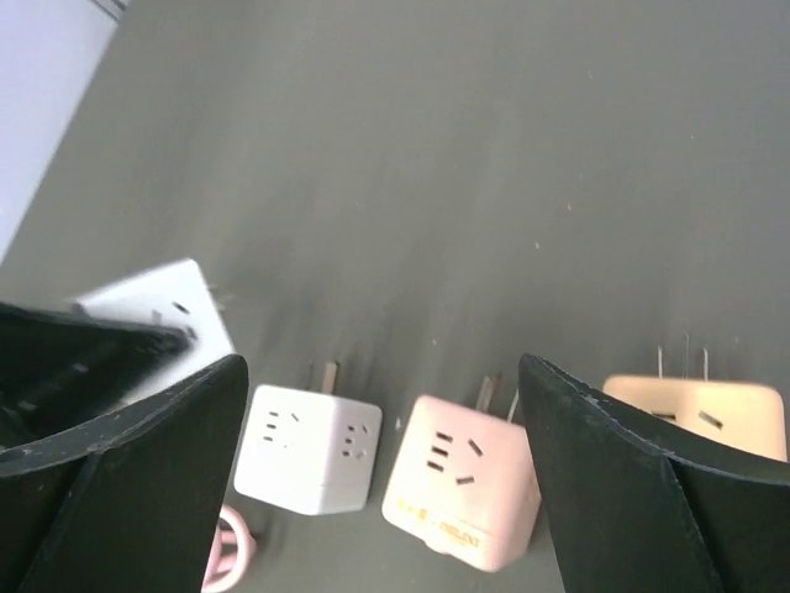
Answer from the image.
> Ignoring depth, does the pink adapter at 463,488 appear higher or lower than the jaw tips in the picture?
Lower
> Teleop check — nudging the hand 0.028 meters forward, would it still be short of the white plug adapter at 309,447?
No
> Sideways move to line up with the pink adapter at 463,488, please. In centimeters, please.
Right by 3.1 centimeters
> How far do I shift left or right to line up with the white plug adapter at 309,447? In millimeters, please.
Left by 38 millimeters
